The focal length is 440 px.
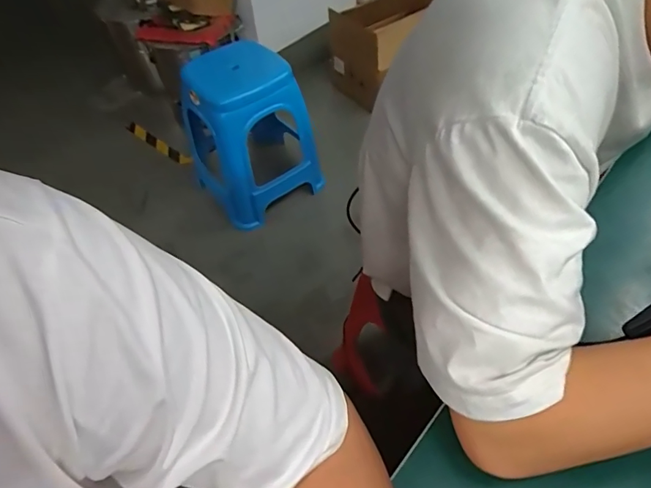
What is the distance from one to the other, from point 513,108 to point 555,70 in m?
0.030

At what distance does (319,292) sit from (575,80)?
1141mm

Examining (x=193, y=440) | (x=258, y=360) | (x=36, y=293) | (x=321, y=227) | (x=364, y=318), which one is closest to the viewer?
(x=36, y=293)

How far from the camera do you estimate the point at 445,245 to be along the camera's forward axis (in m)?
0.314

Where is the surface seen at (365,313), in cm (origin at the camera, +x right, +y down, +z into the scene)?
(8.5, 14.9, 94.5)

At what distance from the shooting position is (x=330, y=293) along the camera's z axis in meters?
1.342

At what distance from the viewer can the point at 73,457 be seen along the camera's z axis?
0.587 feet

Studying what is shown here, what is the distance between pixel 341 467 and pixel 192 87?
1.188m

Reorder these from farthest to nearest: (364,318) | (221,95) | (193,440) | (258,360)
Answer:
1. (221,95)
2. (364,318)
3. (258,360)
4. (193,440)

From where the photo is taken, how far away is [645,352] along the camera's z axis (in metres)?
0.302

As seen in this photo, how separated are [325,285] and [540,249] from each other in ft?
3.619

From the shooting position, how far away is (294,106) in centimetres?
138.1

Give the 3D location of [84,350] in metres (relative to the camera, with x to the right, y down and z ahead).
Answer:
(-0.094, 0.042, 0.170)

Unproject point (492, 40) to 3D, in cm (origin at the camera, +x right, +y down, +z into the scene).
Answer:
(10.8, -13.2, 28.8)

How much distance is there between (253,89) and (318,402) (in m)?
1.137

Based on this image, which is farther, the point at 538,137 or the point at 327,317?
the point at 327,317

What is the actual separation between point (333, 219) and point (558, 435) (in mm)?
1237

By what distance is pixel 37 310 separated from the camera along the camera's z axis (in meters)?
0.158

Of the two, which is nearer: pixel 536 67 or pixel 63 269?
pixel 63 269

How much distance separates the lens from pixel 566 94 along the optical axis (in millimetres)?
260

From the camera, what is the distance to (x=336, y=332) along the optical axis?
4.270 ft

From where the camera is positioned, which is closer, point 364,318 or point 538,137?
point 538,137

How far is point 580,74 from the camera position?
26.2 centimetres
